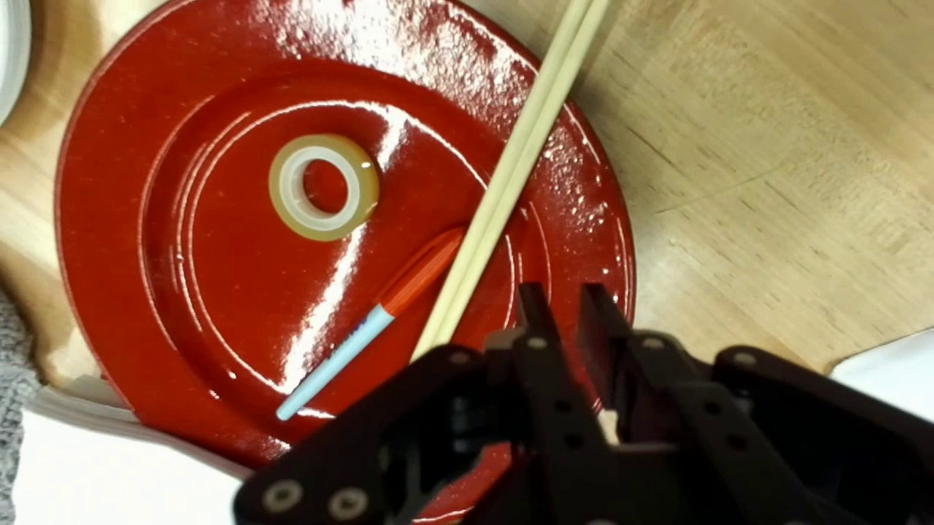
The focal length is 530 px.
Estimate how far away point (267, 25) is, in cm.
20.7
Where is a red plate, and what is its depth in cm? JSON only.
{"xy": [102, 218], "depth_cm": 24.3}
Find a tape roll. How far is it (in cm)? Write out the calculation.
Position in the image: (360, 176)
Edge pixels: (269, 192), (378, 182)
Apparent span = √((378 - 269)² + (192 - 182)²) = 109 px
True span ≈ 4.7 cm
Depth = focal length · true span / apparent span = 530 · 4.7 / 109 = 22.9 cm
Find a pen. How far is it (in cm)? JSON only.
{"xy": [344, 358], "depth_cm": 25.8}
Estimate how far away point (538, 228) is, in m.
0.225
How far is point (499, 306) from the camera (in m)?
0.246
